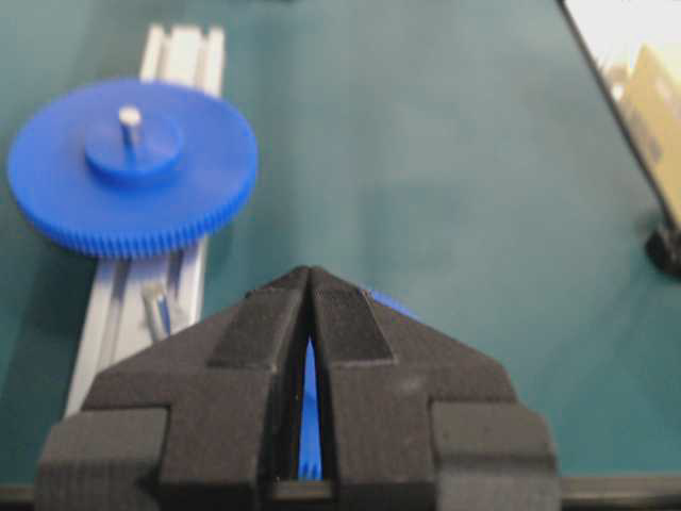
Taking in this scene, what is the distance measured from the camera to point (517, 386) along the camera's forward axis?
0.402 meters

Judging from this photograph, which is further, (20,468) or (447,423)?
(20,468)

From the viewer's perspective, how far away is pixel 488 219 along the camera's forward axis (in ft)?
1.609

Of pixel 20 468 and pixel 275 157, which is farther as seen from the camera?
pixel 275 157

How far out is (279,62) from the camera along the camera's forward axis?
23.36 inches

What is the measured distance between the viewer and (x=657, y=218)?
510 millimetres

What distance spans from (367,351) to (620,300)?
399 millimetres

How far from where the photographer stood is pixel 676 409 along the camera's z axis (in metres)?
0.401

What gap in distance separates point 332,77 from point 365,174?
123mm

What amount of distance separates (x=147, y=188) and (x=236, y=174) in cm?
4.6

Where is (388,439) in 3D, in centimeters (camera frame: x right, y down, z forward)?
(0.8, 2.4, 8.7)

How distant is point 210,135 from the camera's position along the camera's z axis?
1.197 ft

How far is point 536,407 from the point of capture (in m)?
0.394

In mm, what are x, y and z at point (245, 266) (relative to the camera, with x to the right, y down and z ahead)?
(-54, 10, 440)

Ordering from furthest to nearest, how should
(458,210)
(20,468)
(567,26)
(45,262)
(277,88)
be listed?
(567,26) > (277,88) > (458,210) > (45,262) > (20,468)

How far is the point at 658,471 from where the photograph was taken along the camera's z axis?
37.5cm

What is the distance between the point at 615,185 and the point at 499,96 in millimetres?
129

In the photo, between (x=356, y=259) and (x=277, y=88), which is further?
(x=277, y=88)

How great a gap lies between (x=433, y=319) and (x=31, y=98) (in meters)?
0.354

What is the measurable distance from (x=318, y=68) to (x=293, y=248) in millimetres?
211

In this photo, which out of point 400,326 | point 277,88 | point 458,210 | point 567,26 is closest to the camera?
point 400,326

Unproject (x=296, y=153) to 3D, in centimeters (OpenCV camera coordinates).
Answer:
(-2.4, -7.4, 51.7)

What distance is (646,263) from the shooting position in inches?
18.83
